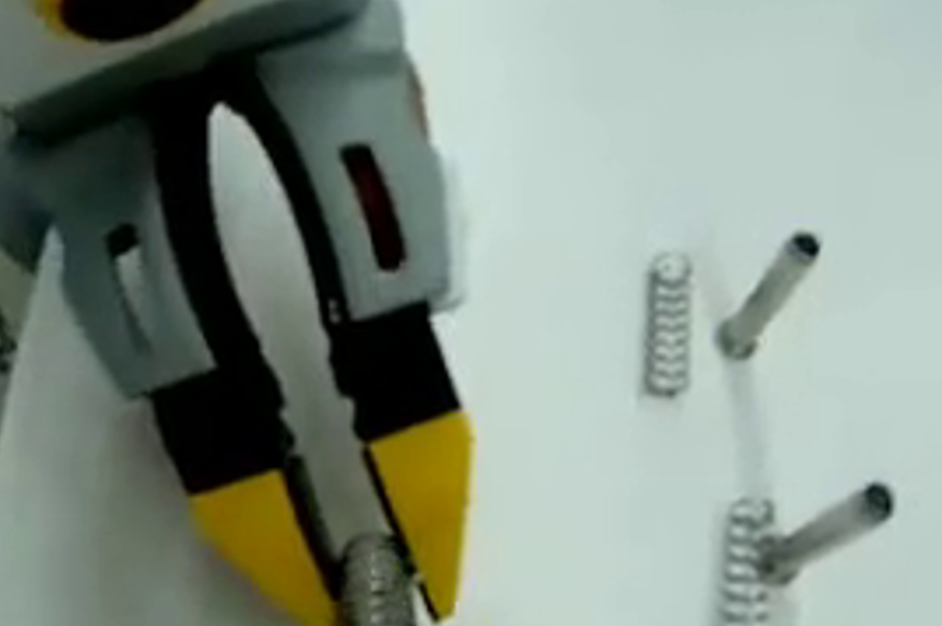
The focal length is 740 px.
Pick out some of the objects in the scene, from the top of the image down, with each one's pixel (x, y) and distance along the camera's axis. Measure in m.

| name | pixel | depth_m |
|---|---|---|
| metal rod | [740, 333] | 0.232 |
| metal rod | [873, 505] | 0.148 |

